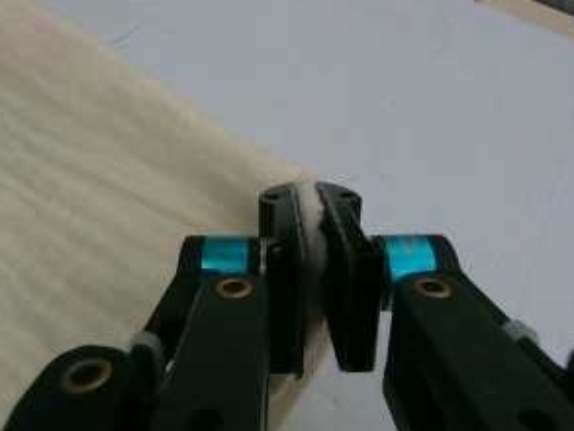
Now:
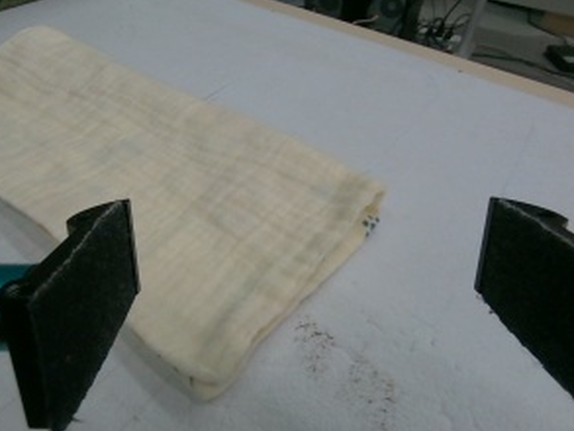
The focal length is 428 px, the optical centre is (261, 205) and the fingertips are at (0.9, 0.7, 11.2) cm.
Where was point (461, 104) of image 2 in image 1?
[481, 56]
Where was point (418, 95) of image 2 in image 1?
[422, 39]
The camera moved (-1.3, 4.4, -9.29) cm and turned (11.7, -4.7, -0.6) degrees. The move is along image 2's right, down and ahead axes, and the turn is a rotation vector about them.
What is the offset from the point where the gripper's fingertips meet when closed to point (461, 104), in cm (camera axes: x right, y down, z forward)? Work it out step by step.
In image 1: (481, 56)
Lens distortion: small
With the camera's turn undone = (481, 56) rotated by (-11.7, 4.7, 0.6) degrees = (516, 147)
Parallax in x = 516 - 461 = 55 px
Pixels from centre = 516 - 261 = 255 px
Depth = (focal length * move right - pixels from centre * move ahead) / parallax = (428 * (-1.3) - 255 * (-9.29)) / 55 = (-556.4 - (-2368.95)) / 55 = 1812.55 / 55 = 33.0 cm
Right of the camera = (x - centre x) * depth / focal length = (461 - 261) * 33.0 / 428 = 15.4 cm
Down from the camera = (y - centre y) * depth / focal length = (104 - 205) * 33.0 / 428 = -7.8 cm
Offset = (right, down, depth) - fingertips = (15.4, -7.8, 33.0) - (0.9, 0.7, 11.2) = (14.5, -8.5, 21.8) cm
If I closed now, would that point be between the fingertips? no
